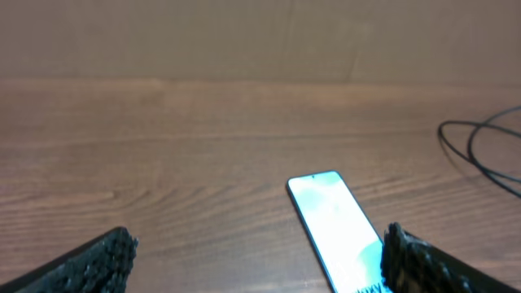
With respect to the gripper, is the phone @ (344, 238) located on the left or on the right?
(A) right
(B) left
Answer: A
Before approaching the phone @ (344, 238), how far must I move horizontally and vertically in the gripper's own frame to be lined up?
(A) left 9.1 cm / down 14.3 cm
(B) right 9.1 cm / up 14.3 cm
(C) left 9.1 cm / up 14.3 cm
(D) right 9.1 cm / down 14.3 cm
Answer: D
